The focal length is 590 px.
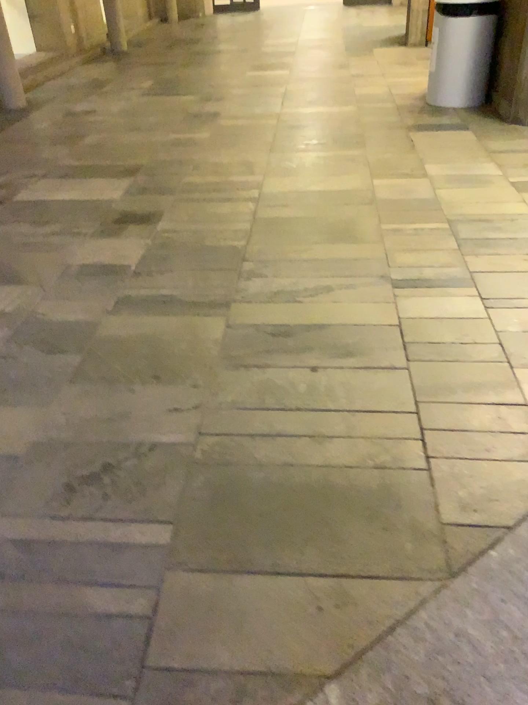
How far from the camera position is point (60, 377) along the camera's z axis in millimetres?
1847

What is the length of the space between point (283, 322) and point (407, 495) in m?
0.84

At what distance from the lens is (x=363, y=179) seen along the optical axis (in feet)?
10.7

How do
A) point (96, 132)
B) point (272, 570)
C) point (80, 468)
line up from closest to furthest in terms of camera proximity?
1. point (272, 570)
2. point (80, 468)
3. point (96, 132)

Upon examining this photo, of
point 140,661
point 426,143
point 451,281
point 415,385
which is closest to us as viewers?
point 140,661

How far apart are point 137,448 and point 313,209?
1744mm

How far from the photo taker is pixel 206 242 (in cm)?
264

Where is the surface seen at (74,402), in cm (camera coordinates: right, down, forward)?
(-56, 17, 174)

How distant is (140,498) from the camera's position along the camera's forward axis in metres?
1.42

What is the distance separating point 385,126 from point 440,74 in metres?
0.67

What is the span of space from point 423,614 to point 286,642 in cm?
27

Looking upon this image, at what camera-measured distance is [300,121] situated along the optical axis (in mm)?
4410

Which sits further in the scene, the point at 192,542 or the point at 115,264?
the point at 115,264

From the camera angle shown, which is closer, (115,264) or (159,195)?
(115,264)

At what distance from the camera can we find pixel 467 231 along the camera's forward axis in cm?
262

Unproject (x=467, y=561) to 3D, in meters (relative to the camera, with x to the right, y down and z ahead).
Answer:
(0.43, 0.46, 1.25)

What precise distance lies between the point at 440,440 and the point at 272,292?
3.07 ft

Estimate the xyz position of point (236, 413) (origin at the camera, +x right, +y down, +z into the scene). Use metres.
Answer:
(-0.07, 0.19, 1.67)

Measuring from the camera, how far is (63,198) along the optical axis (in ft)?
10.6

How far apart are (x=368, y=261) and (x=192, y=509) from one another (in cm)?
139

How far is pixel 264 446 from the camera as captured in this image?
1553mm

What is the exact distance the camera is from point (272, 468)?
58.4 inches

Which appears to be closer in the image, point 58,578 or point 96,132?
point 58,578
